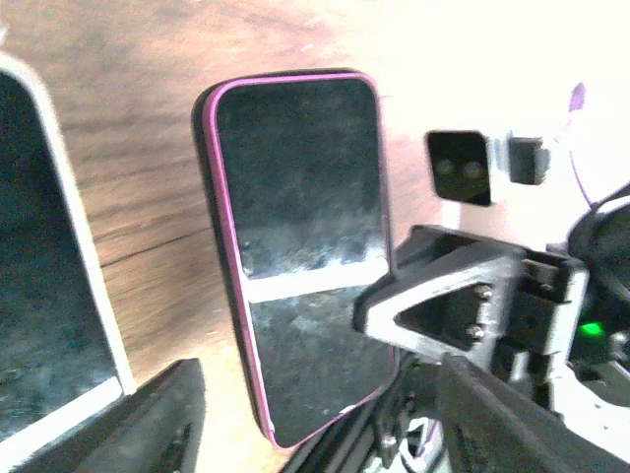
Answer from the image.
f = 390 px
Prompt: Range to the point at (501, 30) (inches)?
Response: That's 22.8 in.

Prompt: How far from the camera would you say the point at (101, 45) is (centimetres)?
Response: 17.8 cm, roughly.

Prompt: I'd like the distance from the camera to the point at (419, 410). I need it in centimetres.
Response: Depth: 43.3 cm.

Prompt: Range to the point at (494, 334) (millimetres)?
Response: Estimated at 195 mm.

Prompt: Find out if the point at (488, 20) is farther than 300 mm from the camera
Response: Yes.

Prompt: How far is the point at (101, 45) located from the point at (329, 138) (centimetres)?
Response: About 12.3 cm, straight-line.

